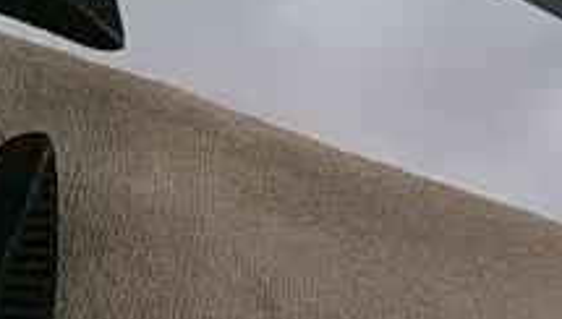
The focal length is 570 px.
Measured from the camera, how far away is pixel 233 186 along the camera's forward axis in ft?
0.705

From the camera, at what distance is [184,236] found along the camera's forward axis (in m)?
0.194

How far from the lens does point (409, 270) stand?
0.222m

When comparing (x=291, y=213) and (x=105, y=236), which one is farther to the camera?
(x=291, y=213)

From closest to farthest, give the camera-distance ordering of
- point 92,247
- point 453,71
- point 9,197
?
point 9,197
point 92,247
point 453,71

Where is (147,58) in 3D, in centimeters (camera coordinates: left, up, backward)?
(5.8, 4.5, -25.6)

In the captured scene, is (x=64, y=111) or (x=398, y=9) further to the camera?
(x=398, y=9)

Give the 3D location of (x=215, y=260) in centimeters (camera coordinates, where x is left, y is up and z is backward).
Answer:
(2.1, -3.4, -19.2)

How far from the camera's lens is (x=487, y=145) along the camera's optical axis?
0.337 m

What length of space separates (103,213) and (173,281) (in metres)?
0.032

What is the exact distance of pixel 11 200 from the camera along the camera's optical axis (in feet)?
0.477

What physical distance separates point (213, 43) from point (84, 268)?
144mm

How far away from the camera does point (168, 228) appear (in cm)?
19.4

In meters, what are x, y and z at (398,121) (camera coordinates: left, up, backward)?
(-0.066, 0.021, -0.310)

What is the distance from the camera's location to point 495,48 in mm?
438

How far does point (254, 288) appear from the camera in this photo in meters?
0.191

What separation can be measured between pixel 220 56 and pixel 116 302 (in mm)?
143

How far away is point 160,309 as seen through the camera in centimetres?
17.5

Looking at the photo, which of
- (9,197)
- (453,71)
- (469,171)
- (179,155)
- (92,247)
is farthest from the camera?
(453,71)

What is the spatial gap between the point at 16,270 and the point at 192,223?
67mm

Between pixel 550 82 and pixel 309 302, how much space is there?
0.342m
